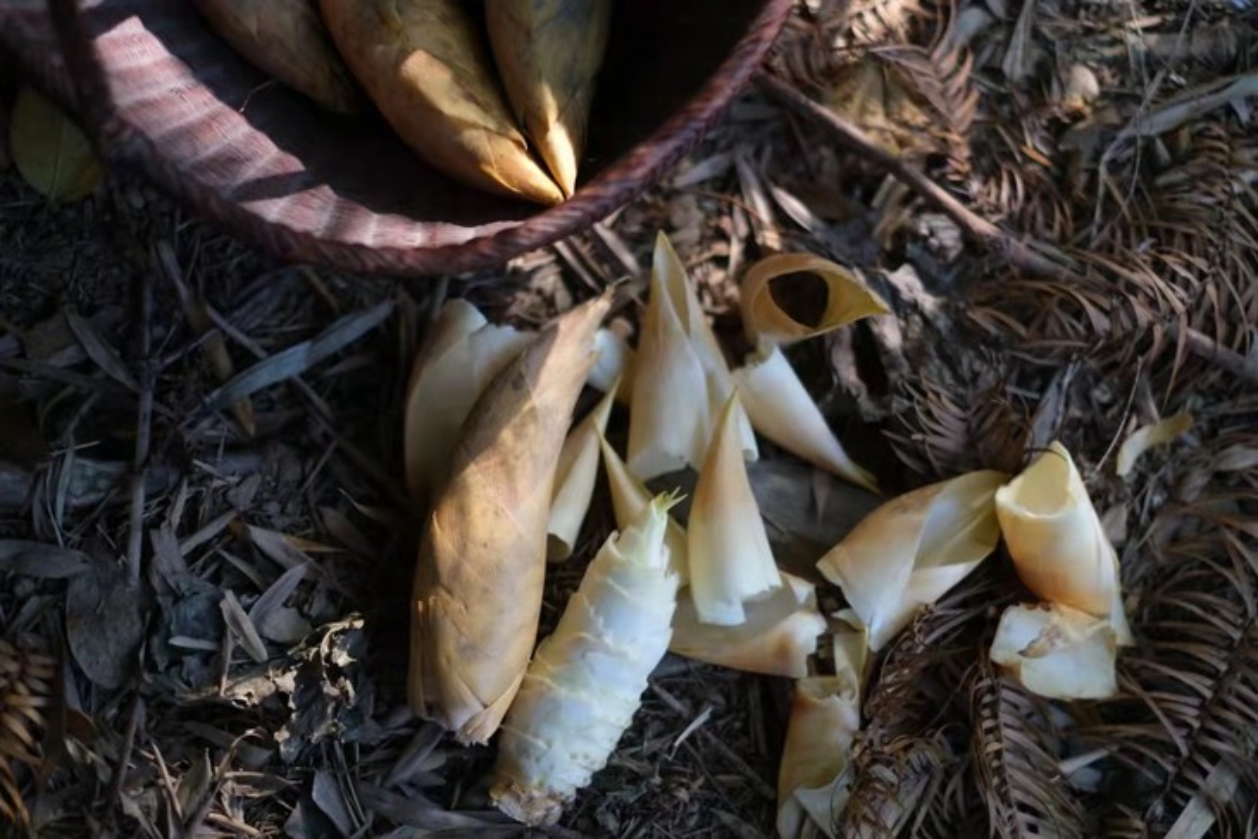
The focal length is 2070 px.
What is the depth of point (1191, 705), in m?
1.093
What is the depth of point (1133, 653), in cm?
112.1
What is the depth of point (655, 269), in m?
1.102
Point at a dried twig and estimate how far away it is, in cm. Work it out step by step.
Pixel: (142, 429)
Edge pixels: (135, 584), (149, 271)
Apparent span = sqrt((149 - 135)**2 + (584 - 271)**2) = 313 px
Actual span ~ 16.0 cm
Depth = focal length * actual span / apparent span = 2070 * 16.0 / 313 = 105.8 cm
